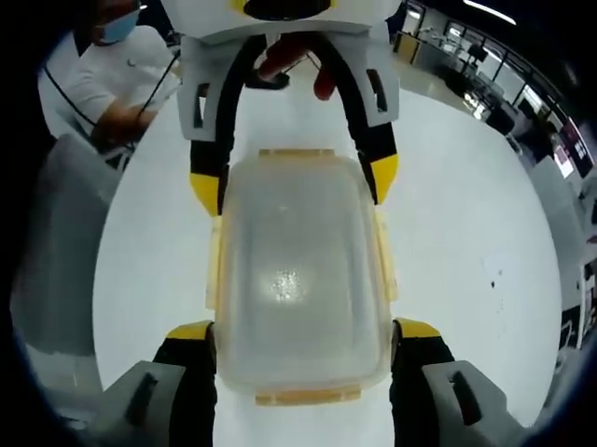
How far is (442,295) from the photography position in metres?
0.178

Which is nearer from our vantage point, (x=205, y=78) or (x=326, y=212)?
(x=205, y=78)

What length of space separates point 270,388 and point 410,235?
0.210 metres

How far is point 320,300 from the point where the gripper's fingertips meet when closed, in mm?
8

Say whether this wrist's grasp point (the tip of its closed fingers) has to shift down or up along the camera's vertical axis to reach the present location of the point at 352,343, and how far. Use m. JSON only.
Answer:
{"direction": "down", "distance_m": 0.024}

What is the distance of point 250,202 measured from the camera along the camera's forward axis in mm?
153

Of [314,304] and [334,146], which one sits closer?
[314,304]

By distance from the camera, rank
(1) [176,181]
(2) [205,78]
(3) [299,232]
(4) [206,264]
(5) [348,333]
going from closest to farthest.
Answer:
(2) [205,78], (5) [348,333], (3) [299,232], (4) [206,264], (1) [176,181]

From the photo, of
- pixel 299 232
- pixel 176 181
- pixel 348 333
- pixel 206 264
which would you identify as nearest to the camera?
pixel 348 333

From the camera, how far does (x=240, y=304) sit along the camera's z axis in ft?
0.418

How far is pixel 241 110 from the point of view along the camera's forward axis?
290 mm

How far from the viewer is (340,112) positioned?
29.5 cm

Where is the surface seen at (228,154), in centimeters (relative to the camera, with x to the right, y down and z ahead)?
(-4.5, -4.6, 10.8)

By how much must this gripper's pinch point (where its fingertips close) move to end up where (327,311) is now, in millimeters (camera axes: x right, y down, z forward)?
(7, 2, 1)

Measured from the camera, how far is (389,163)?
4.40 inches

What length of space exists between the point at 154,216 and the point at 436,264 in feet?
1.163

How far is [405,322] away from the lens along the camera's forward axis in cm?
9.1

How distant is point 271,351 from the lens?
11.7 centimetres

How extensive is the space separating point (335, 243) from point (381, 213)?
0.303 ft

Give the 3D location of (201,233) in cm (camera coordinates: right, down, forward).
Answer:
(-10.9, 0.4, 19.7)

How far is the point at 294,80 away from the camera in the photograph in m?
0.346

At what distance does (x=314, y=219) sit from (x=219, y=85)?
114mm

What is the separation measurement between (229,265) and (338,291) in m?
0.080

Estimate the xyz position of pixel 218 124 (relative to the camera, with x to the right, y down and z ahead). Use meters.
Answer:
(-0.044, -0.057, 0.088)

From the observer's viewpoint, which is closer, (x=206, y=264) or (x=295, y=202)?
(x=295, y=202)

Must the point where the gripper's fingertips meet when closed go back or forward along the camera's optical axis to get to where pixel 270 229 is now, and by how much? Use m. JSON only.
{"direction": "forward", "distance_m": 0.021}

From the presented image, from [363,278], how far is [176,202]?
227 millimetres
